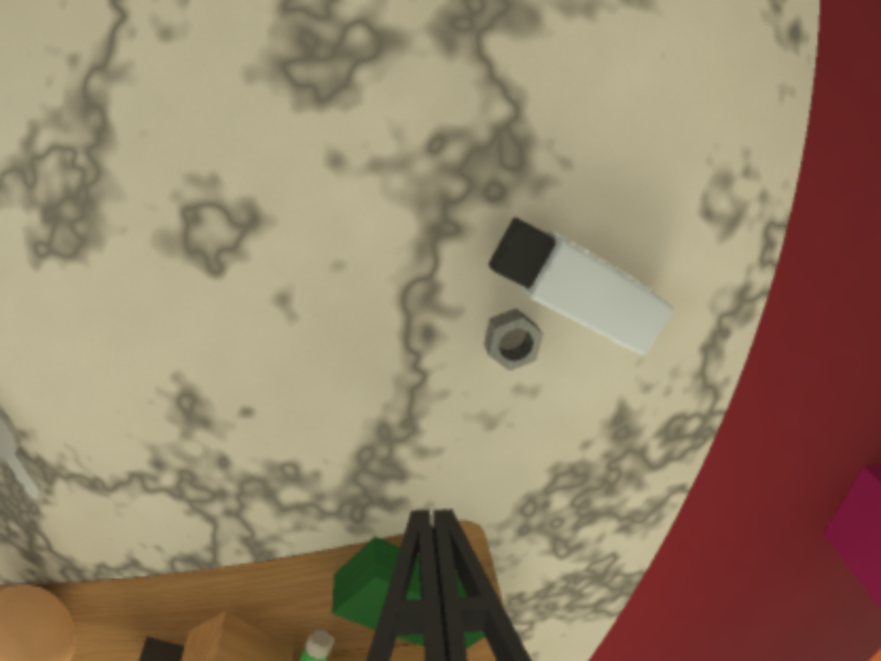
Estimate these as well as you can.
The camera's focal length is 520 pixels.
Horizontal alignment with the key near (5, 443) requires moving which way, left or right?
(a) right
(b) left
b
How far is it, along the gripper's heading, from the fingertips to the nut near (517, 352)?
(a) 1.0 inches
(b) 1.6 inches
a
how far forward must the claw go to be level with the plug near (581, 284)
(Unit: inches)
0.6 inches
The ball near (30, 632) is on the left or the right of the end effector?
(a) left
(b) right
a
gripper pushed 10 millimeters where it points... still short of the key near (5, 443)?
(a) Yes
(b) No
a
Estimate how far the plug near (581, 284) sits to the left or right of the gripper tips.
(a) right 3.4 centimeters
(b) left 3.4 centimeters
a
